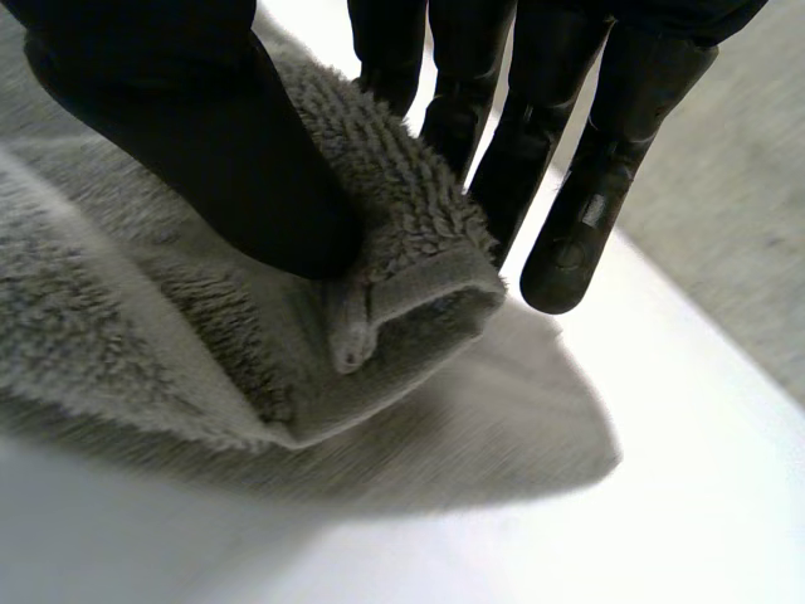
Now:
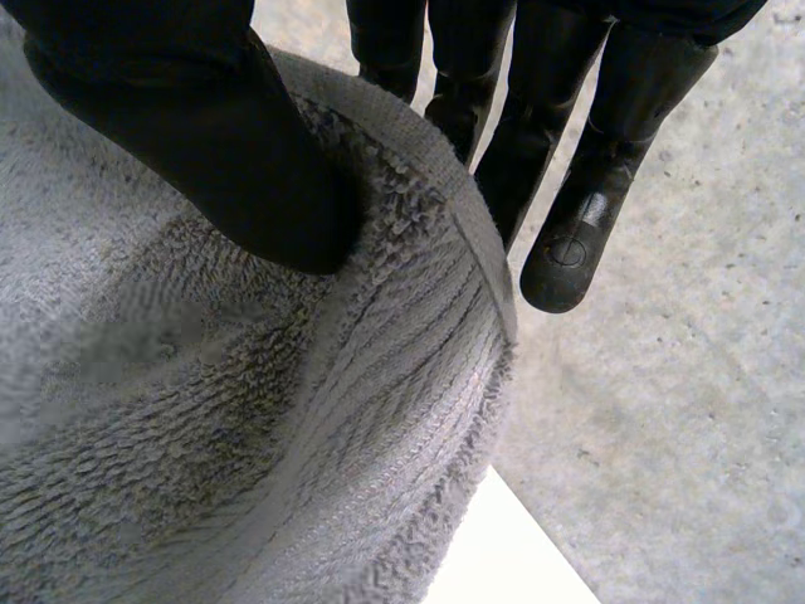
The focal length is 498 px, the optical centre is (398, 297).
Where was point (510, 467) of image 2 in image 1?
[681, 270]
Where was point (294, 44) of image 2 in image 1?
out of view
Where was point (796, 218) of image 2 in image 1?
out of view
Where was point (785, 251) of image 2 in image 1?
out of view
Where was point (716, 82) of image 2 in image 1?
out of view
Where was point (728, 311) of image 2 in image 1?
out of view
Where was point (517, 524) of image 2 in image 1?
[697, 322]
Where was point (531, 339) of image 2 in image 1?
[707, 121]
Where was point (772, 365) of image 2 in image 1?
out of view
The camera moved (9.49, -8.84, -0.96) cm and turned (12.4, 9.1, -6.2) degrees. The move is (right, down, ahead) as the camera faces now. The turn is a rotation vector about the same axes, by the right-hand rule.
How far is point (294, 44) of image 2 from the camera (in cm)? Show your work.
Same point in image 1: out of view, so can't triangulate
Depth by eye ≈ 74.3 cm
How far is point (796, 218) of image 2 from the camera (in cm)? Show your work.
Same point in image 1: out of view, so can't triangulate
Depth by eye ≈ 51.2 cm
